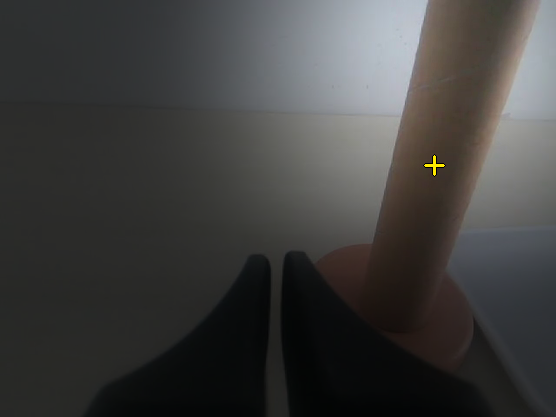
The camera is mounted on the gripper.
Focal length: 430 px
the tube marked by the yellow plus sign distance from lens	23.3 cm
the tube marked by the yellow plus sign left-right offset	8.4 cm right
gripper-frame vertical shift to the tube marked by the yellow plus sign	0.2 cm up
